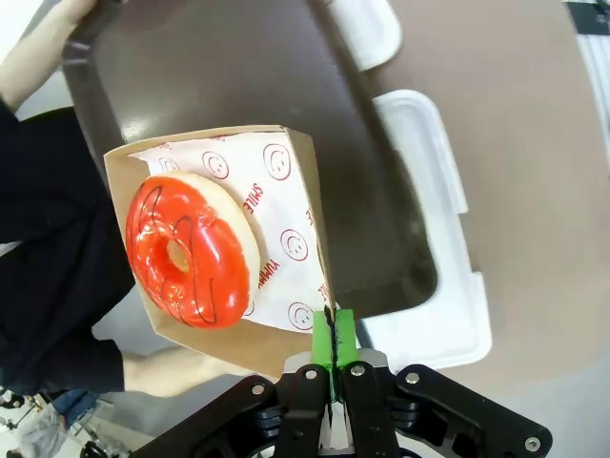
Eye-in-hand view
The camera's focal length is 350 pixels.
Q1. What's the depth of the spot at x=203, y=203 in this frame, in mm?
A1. 154

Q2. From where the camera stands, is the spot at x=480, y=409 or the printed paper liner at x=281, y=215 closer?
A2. spot at x=480, y=409

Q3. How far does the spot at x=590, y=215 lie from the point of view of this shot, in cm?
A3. 38.9

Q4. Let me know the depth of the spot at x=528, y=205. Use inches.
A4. 16.5

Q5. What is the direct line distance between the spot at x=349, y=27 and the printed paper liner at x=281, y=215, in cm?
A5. 35.2

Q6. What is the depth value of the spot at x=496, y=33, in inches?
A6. 13.5

